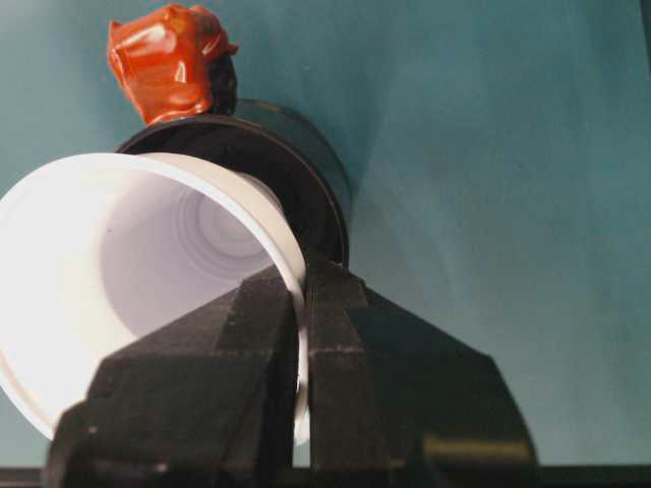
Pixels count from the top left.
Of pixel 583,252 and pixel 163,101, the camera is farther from pixel 583,252.
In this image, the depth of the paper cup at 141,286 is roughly 0.158 meters.
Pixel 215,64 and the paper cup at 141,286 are 0.064 meters apart.
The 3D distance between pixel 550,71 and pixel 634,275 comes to 0.082 meters.
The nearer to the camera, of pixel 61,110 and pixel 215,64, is pixel 215,64.
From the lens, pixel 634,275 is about 0.234 meters away.
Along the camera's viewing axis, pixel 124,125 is 0.226 meters out.
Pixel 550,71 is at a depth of 0.212 meters.
